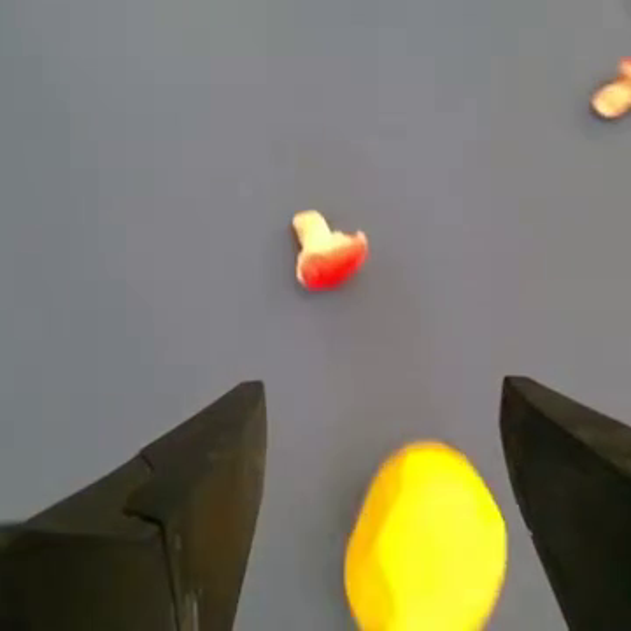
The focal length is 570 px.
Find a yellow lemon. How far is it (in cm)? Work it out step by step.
Pixel: (430, 542)
Opposite edges: (351, 536), (507, 536)
Apparent span = 507 - 351 = 156 px
Physical span ≈ 5.0 cm
Depth = focal length × physical span / apparent span = 570 × 5.0 / 156 = 18.3 cm
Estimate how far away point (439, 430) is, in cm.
23.4
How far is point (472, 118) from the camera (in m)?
0.291
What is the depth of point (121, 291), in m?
0.227
